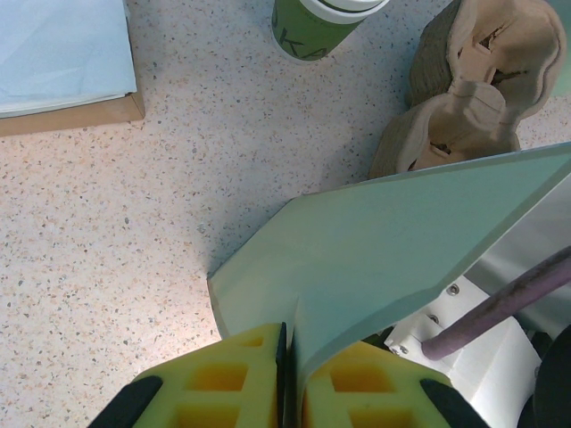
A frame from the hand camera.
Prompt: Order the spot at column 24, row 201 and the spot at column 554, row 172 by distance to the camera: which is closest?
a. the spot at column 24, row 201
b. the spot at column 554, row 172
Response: b.

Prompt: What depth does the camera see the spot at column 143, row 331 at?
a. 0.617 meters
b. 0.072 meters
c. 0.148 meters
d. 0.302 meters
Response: d.

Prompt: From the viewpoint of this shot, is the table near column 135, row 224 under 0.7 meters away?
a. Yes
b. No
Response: a.

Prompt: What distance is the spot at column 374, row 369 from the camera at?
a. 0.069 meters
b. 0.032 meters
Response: a.

